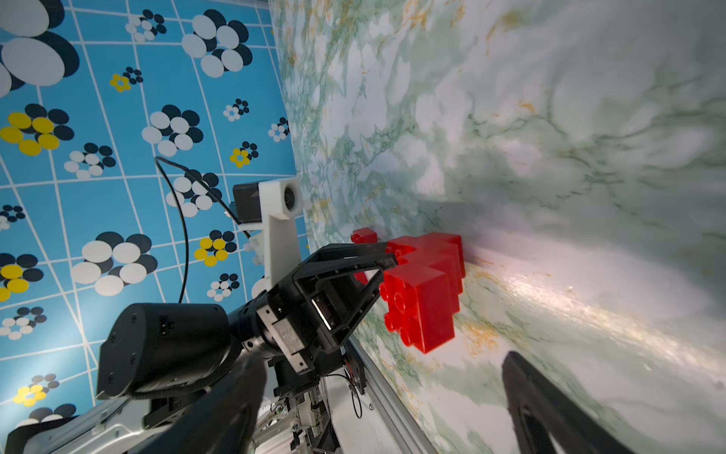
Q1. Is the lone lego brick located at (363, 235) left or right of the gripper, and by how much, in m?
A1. 0.017 metres to the left.

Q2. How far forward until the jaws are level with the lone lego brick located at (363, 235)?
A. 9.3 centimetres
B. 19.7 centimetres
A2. B

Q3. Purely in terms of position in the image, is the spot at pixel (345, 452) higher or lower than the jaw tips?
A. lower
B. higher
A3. A

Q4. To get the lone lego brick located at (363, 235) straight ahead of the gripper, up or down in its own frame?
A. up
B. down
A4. B

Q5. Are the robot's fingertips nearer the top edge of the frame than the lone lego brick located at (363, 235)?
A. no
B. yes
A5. A

